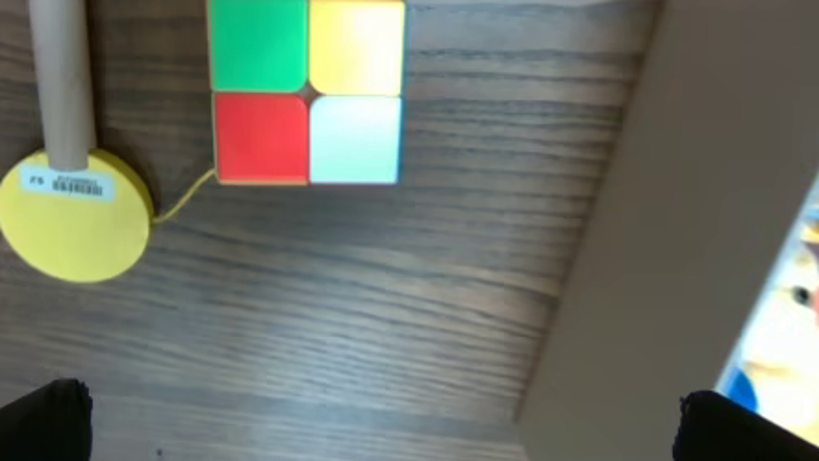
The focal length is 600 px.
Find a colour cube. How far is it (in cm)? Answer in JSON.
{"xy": [304, 49], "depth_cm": 15.2}
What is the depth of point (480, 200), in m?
0.226
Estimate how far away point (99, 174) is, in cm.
19.7
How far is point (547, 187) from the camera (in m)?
0.226
